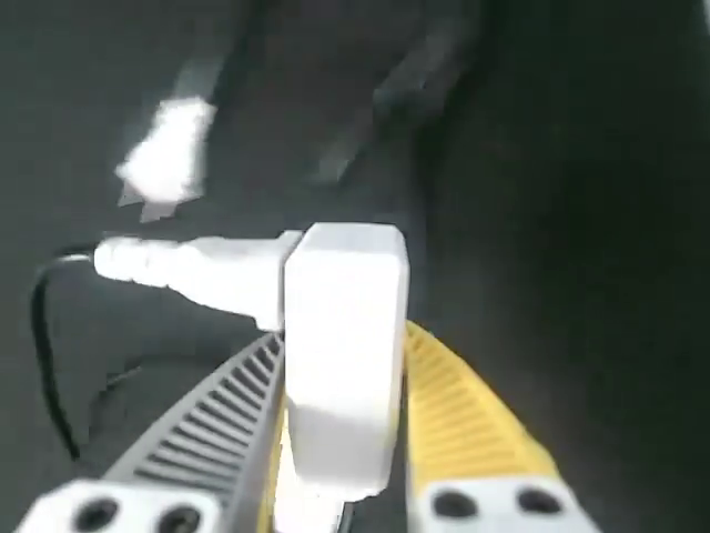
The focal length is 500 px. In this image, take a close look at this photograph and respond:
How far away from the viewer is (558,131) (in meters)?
0.175

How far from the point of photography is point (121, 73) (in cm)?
26.7

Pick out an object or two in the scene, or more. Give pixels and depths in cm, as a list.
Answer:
- white rectangular socket block (341, 368): 11.0 cm

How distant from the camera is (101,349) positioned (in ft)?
1.022

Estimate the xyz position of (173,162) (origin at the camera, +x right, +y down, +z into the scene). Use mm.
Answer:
(-93, -55, 259)

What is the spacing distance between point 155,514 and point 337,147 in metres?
0.170

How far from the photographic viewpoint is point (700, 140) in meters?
0.156

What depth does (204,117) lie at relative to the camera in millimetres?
246

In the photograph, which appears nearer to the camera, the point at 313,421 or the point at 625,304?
the point at 313,421

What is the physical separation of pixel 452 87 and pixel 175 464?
0.160m

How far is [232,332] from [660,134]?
20.0cm

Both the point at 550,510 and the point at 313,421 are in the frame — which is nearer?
the point at 550,510

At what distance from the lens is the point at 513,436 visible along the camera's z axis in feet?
0.303

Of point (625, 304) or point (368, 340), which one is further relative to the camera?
point (625, 304)

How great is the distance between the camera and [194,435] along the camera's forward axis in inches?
3.63

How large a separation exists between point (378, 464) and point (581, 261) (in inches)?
4.16

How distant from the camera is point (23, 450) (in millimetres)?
368

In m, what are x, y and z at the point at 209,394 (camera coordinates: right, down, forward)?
(-0.030, 0.026, 0.104)
